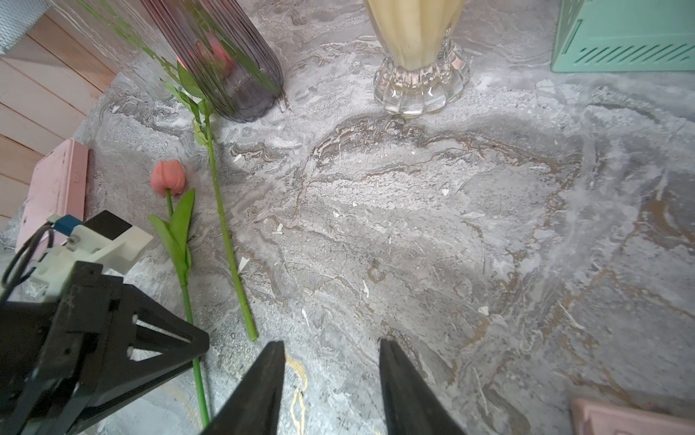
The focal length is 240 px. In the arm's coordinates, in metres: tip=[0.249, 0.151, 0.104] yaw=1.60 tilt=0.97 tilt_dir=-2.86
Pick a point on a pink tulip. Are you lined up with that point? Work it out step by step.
Pink tulip: pixel (167, 178)
Where the gripper would land if lowered vertically: (379, 350)
Offset right in the picture ≈ -0.238 m
Offset up in the picture ≈ 0.168 m
Picture right, in the arm's axes = (cos(yaw), sin(yaw)) = (cos(1.60), sin(1.60)) = (-0.029, 1.000)
Picture up, in the arm's axes = (-sin(yaw), cos(yaw)) = (-1.000, -0.029)
Move = offset right × picture right + offset up × picture up = -0.238 × (-0.029, 1.000) + 0.168 × (-1.000, -0.029) = (-0.161, -0.243) m
Goal = tip + move = (0.249, 0.151) + (-0.161, -0.243) = (0.088, -0.092) m
Distance to move = √((-0.161)² + (-0.243)²) = 0.291 m
Lined up (within 0.02 m)? 0.291 ≥ 0.02, so no
